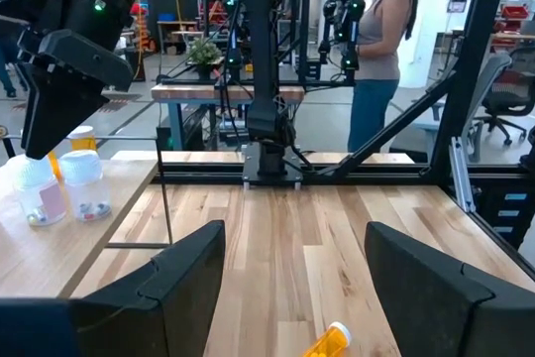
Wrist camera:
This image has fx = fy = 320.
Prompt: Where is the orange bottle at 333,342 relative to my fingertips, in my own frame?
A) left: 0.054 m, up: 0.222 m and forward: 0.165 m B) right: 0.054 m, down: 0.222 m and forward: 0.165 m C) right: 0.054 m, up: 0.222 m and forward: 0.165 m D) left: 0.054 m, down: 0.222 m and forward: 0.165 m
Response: B)

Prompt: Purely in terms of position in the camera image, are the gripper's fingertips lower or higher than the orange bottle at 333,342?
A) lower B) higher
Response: B)

